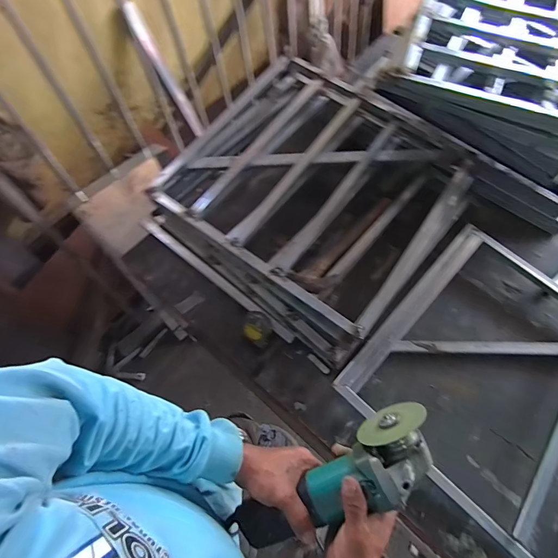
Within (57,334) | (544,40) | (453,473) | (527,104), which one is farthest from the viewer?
(57,334)

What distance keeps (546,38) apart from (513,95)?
224 mm

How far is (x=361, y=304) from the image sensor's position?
0.776 metres

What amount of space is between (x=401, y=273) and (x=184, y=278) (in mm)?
472

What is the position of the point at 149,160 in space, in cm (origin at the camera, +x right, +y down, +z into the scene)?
(-36.6, -33.7, 101.8)

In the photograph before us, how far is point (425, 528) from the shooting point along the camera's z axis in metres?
0.621

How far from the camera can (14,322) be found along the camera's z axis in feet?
3.436

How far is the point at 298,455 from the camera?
0.467 meters

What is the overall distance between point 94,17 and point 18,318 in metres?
0.842

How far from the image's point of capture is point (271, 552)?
3.762 feet

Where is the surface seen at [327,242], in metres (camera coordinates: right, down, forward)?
(0.116, -0.087, 0.856)

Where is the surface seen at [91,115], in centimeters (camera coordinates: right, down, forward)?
(-55.8, -48.5, 106.7)

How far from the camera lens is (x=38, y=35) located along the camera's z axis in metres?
0.851

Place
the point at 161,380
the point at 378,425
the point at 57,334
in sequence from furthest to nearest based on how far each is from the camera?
the point at 161,380 → the point at 57,334 → the point at 378,425

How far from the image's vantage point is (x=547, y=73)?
28.85 inches

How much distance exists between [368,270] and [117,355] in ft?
3.412

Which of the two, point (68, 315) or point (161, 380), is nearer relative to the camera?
point (68, 315)

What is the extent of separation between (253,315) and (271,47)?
3.215 feet

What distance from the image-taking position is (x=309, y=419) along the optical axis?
0.706 meters

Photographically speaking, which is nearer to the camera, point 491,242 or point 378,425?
point 378,425

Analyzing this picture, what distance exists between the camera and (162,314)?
137.6cm

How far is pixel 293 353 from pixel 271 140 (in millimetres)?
502
